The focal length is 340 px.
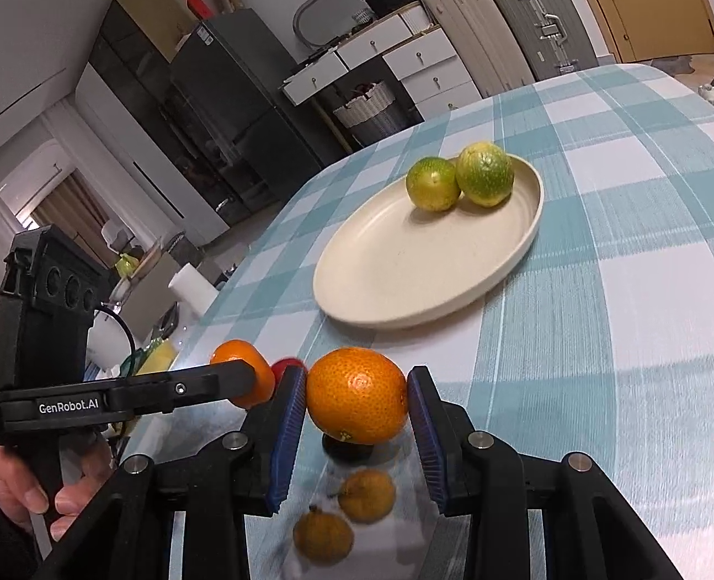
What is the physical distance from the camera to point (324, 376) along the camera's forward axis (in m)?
0.117

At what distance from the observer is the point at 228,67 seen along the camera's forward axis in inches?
68.13

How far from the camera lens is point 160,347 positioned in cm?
62.4

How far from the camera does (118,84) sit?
6.864ft

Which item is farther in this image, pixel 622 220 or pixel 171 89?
pixel 171 89

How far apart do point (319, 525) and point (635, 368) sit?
0.167 metres

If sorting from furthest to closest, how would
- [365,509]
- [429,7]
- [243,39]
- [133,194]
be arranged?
[133,194] > [243,39] > [429,7] > [365,509]

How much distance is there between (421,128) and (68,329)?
594mm

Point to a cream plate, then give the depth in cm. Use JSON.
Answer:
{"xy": [395, 265], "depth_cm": 29.0}

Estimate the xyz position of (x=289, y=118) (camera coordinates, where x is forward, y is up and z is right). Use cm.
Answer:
(196.9, 110.9, -43.3)

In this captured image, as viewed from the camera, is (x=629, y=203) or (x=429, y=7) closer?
(x=629, y=203)

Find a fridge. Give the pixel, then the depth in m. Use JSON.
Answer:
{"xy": [229, 122], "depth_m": 2.101}

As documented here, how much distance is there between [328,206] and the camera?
526 mm

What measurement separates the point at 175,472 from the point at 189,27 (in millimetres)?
2968

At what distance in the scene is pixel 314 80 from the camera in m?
1.724

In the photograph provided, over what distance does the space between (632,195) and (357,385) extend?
233 mm

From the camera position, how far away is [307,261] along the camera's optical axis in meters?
0.422

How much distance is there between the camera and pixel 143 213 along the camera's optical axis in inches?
122.16

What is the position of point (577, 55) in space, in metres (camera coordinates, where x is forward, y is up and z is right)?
(1.067, 1.130, 1.059)
